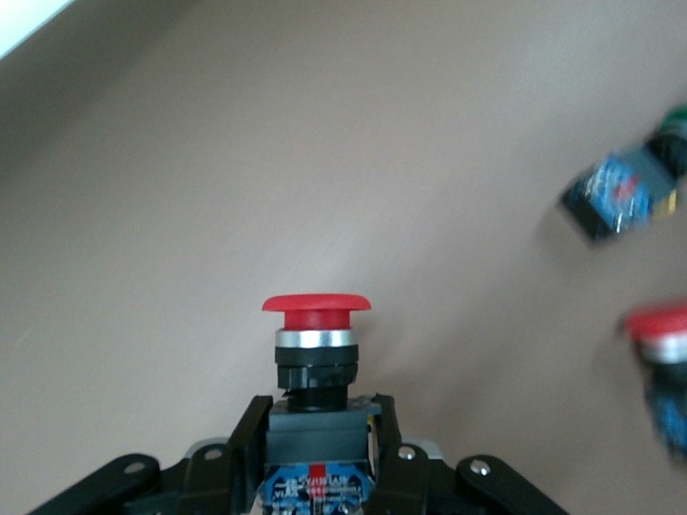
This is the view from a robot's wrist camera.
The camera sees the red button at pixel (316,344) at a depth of 13.3 centimeters.
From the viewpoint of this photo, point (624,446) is 21.7 centimeters away.
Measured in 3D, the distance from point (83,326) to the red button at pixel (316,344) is 16.6 centimeters.
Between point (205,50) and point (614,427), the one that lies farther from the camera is point (205,50).
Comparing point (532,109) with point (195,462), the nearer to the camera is point (195,462).
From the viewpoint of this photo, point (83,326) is 22.8 centimeters away.
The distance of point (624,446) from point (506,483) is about 16.2 centimeters.
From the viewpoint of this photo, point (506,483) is 10.2 centimeters away.
